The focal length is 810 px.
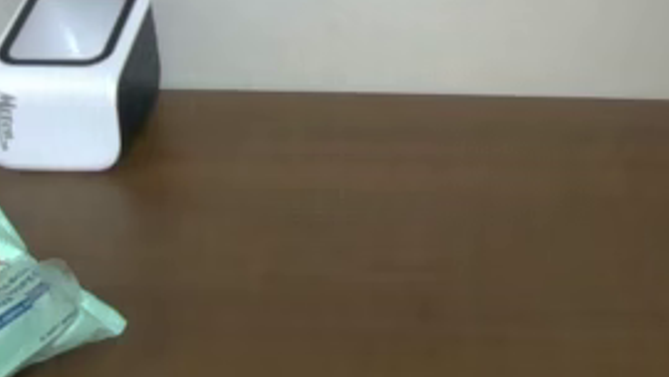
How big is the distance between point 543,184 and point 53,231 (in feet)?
0.95

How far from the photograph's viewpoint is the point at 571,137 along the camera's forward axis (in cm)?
55.2

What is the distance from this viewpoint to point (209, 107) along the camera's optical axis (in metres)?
0.62

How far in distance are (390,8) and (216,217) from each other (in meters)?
0.22

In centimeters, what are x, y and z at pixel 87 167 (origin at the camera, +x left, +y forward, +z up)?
(15.4, 53.1, 1.3)

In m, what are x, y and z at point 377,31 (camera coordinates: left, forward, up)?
(-0.034, 0.612, 0.119)

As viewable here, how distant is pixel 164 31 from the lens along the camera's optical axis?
2.092 ft

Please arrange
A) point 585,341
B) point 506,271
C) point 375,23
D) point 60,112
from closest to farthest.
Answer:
point 585,341 < point 506,271 < point 60,112 < point 375,23

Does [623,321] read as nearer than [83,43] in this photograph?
Yes

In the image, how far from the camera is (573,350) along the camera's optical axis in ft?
1.18

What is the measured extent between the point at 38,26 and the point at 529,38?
0.34 meters

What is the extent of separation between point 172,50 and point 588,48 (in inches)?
12.64

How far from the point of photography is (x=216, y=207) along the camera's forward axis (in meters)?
0.49

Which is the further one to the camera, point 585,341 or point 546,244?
point 546,244

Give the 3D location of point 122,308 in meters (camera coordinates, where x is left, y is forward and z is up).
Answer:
(0.102, 0.408, -0.059)

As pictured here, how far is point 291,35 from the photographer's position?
0.62 meters

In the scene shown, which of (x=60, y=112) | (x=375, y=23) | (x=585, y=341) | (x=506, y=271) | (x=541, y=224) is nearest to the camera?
(x=585, y=341)

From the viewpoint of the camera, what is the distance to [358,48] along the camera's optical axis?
62.1 cm

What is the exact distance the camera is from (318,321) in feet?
1.28

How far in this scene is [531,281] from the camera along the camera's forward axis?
408 mm

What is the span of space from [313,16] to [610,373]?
0.37m

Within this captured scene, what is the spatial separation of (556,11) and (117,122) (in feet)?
1.04

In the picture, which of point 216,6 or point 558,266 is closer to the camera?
point 558,266
